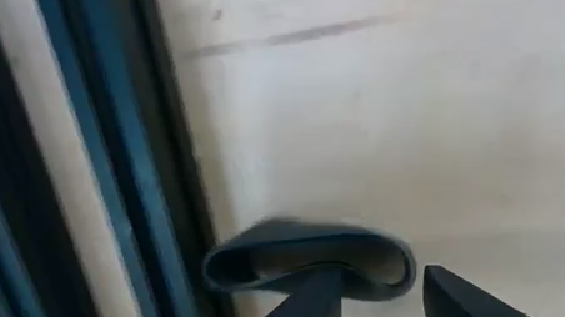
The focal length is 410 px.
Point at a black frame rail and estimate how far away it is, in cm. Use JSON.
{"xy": [104, 23], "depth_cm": 10.1}
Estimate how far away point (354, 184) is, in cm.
11.8
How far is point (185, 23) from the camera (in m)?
0.11
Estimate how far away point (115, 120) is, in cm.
10.8
